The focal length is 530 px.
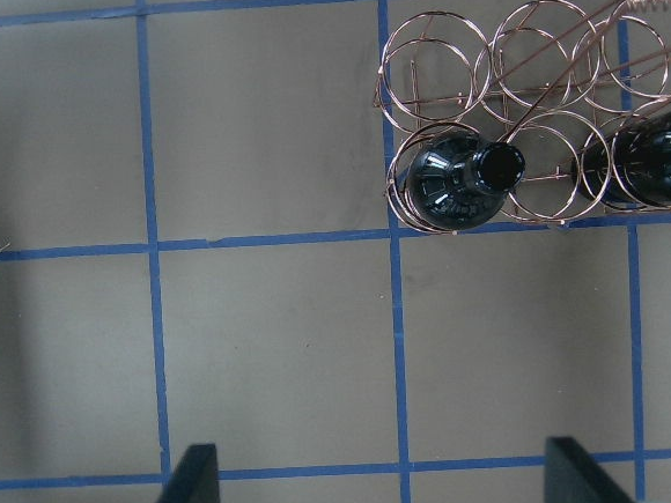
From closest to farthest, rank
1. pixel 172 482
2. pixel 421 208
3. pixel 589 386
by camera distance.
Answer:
pixel 172 482
pixel 421 208
pixel 589 386

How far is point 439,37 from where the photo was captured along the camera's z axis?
0.534 metres

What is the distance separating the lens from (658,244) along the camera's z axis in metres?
0.532

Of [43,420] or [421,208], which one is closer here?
[421,208]

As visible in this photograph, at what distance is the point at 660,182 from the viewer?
383mm

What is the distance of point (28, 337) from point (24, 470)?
0.140 meters

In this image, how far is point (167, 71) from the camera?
0.541 m

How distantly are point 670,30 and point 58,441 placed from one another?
752 millimetres

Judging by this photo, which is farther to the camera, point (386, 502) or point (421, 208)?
point (386, 502)

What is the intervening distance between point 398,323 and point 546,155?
0.224m

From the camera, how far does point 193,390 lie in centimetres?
55.1

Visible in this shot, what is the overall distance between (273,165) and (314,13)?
0.519 ft

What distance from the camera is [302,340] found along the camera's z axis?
546 mm

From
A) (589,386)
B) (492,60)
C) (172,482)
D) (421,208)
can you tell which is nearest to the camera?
(172,482)

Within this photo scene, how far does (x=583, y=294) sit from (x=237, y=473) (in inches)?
15.67

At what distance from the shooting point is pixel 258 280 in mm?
546

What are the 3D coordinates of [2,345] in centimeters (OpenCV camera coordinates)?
(-34.4, 9.7, 55.5)

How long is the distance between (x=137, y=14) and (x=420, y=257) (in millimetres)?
377

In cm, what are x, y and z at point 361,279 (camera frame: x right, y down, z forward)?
(2.6, 2.8, 54.2)

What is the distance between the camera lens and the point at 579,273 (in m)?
0.535

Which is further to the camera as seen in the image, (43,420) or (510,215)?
(43,420)

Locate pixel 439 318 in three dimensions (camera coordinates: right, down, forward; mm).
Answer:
(105, 68, 541)

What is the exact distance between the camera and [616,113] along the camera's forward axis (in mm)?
527
